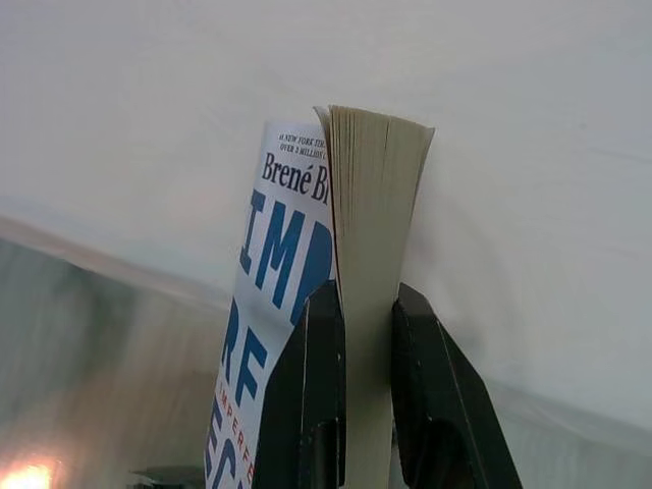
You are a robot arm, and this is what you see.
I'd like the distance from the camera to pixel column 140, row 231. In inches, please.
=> Pixel column 140, row 231 sits about 10.0 in away.
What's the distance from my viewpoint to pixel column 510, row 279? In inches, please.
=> Its depth is about 8.0 in.
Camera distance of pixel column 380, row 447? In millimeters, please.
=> Depth: 93 mm.
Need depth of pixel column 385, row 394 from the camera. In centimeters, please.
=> Approximately 9.0 cm.
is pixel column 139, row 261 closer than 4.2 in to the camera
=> no
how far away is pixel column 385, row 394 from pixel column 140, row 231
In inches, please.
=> About 8.3 in apart.
